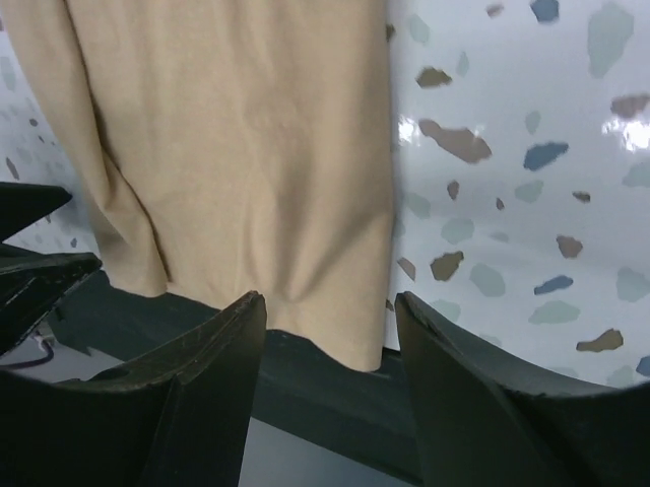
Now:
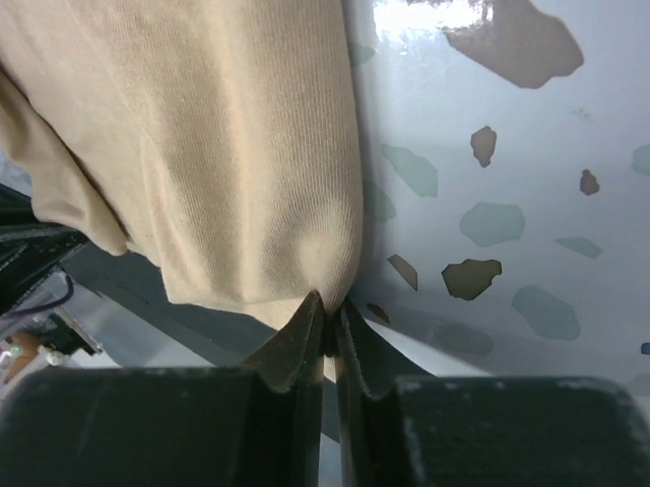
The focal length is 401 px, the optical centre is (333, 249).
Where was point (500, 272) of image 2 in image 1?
[462, 258]
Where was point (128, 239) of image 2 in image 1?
[170, 278]
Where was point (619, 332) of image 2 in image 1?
[522, 283]
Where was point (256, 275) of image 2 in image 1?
[311, 277]
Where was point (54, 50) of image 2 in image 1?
[172, 137]
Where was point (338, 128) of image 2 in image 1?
[380, 182]
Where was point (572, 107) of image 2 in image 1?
[489, 172]
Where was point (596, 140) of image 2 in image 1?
[500, 185]
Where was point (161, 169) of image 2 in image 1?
[261, 208]
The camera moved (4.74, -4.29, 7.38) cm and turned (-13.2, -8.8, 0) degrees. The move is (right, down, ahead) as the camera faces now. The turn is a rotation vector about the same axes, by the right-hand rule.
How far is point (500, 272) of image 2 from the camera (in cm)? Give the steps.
In image 1: (462, 258)
Lens distortion: small
Without the rotation = (462, 258) rotated by (13.2, 8.8, 0) degrees = (538, 162)
Parallax in y = 162 - 272 = -110 px
Pixels from centre = 162 - 249 = -87 px
Depth = (focal length * move down - pixels from centre * move ahead) / parallax = (401 * (-4.29) - (-87) * 7.38) / (-110) = (-1720.29 - (-642.06)) / (-110) = -1078.23 / (-110) = 9.8 cm
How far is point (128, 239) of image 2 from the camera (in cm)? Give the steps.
In image 1: (170, 278)
Lens distortion: small
Without the rotation = (170, 278) rotated by (13.2, 8.8, 0) degrees = (237, 186)
Parallax in x = 237 - 128 = 109 px
Pixels from centre = 237 - 333 = -96 px
Depth = (focal length * move right - pixels from centre * move ahead) / parallax = (401 * 4.74 - (-96) * 7.38) / 109 = (1900.74 - (-708.48)) / 109 = 2609.22 / 109 = 23.9 cm
